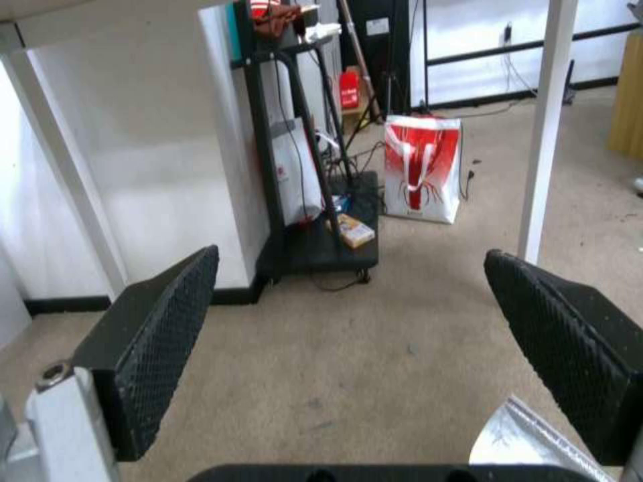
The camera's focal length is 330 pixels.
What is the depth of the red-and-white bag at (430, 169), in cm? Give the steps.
Physical size ≈ 28.2 cm
Endpoints: (385, 168), (459, 170)
Size in the image = √((459 − 385)² + (170 − 168)²) = 74 px
Distance = focal length × physical size ÷ size in the image = 330 × 28.2 ÷ 74 = 125.8 cm
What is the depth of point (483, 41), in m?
2.497
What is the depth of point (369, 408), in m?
0.720
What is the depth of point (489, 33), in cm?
246.9
